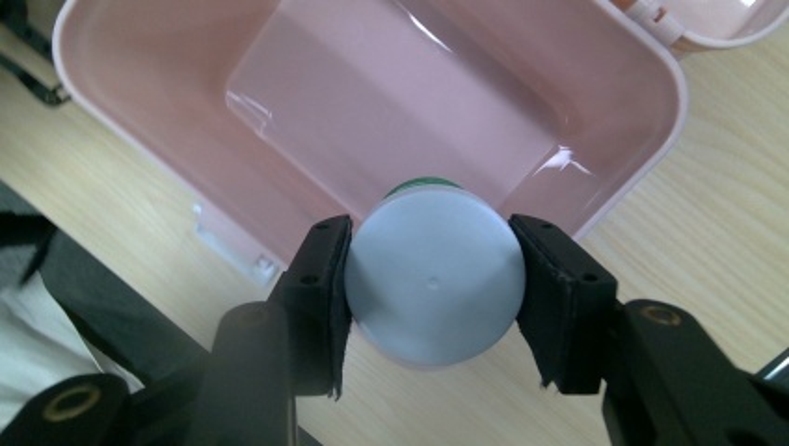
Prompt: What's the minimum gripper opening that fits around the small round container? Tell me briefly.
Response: Approximately 38mm.

